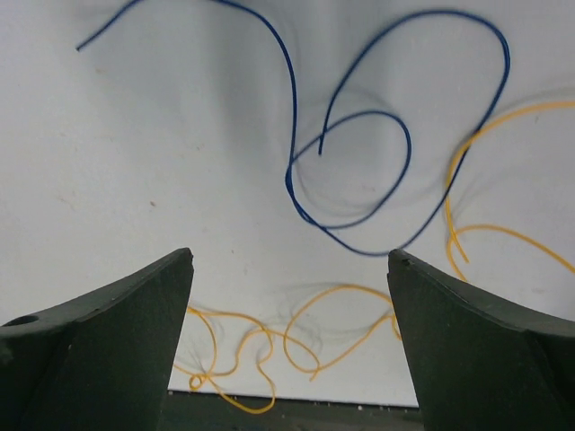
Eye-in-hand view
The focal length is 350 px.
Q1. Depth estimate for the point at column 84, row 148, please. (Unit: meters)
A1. 0.219 meters

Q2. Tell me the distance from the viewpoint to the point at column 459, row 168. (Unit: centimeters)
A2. 19.1 centimeters

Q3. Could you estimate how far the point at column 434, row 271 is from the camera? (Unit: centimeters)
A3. 11.7 centimeters

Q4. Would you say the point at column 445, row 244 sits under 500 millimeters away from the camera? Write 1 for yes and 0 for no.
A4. 1

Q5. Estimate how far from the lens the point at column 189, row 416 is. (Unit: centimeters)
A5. 41.9 centimeters

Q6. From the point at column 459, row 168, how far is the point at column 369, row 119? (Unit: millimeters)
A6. 57 millimeters

